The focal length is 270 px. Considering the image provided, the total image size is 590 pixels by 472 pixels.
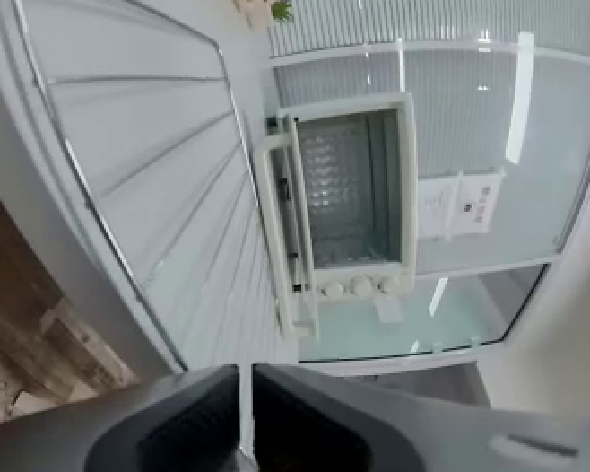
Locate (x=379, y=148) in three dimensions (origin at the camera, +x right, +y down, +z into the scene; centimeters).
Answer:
(19.5, -19.8, 60.5)

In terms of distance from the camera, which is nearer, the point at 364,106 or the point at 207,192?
the point at 207,192

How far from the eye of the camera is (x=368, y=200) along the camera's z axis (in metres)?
0.77

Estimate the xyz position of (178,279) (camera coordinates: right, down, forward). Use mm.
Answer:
(-53, 20, 115)

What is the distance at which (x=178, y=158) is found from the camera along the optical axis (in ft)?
0.40

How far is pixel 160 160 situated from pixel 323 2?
980 millimetres

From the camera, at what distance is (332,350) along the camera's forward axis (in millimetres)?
2019

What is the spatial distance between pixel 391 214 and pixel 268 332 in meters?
0.41

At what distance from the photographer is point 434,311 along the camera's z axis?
5.879 ft

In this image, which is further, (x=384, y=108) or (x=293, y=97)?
(x=293, y=97)

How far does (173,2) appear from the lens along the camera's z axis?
0.395ft

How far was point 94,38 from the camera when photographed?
0.06 meters

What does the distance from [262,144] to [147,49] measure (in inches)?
7.56

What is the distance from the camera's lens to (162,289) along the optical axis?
0.312 ft

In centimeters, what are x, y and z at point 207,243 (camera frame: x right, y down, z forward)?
(-5.0, 0.4, 14.8)

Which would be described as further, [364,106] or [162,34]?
[364,106]

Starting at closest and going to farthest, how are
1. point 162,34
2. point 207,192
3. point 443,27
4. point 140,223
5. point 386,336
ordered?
point 140,223, point 162,34, point 207,192, point 443,27, point 386,336

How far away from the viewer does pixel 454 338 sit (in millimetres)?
1965

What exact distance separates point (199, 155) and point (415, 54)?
102.8 cm

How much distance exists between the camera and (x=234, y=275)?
0.19m

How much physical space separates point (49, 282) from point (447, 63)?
155.0 centimetres

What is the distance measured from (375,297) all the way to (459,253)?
1.01 meters

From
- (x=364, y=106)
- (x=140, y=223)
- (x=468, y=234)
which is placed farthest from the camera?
(x=468, y=234)
